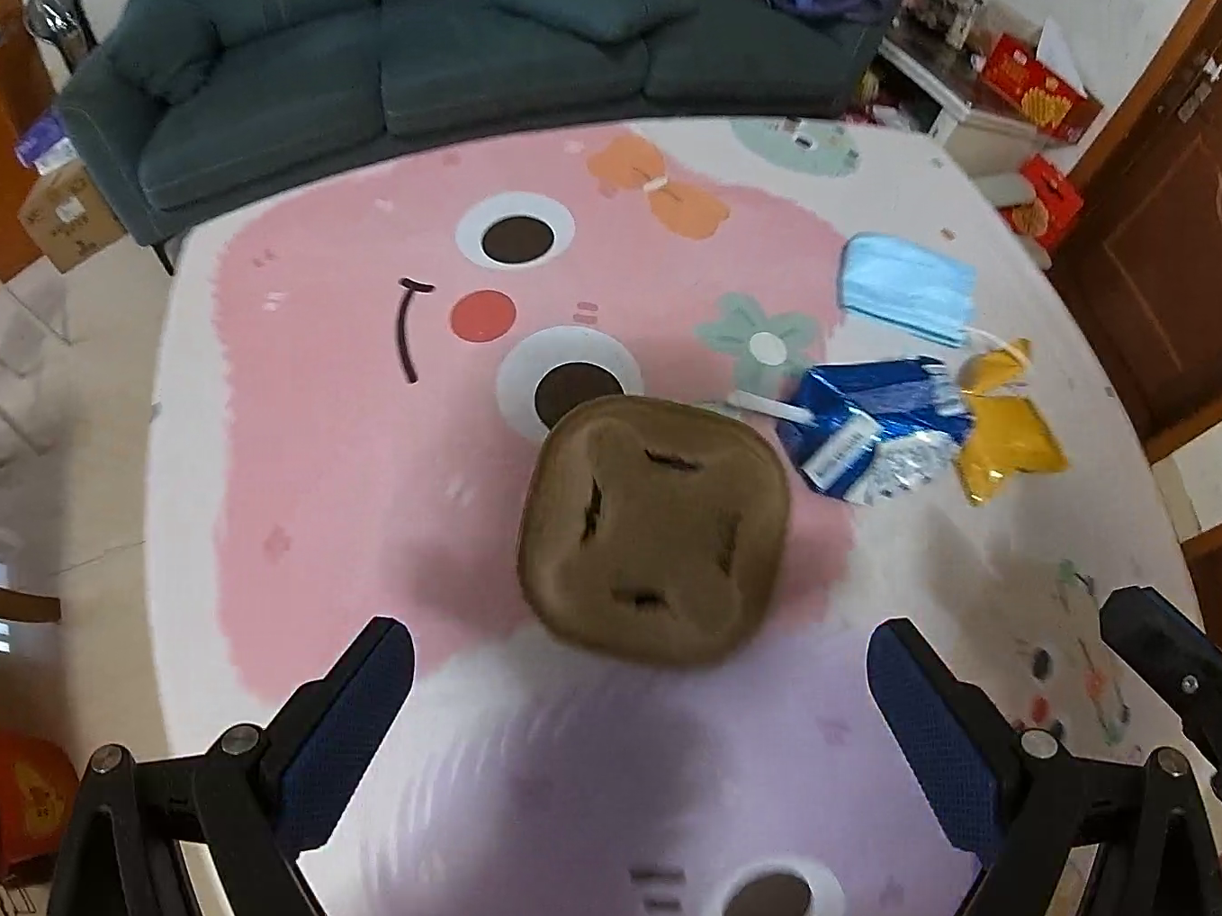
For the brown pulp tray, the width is 0.094 m.
